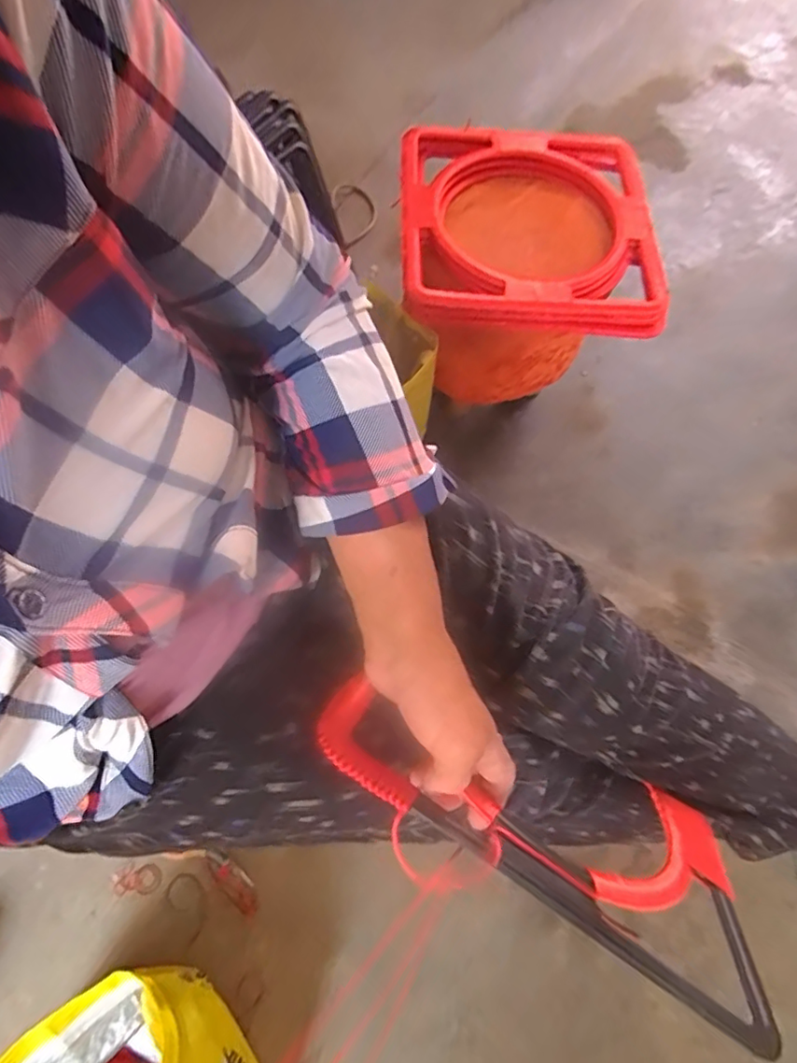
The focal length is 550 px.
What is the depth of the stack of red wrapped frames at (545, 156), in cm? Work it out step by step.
Edges: (400, 232), (655, 232)
Actual size ≈ 35.3 cm
Apparent size = 655 - 400 = 255 px
Distance = focal length · actual size / apparent size = 550 · 35.3 / 255 = 76.1 cm
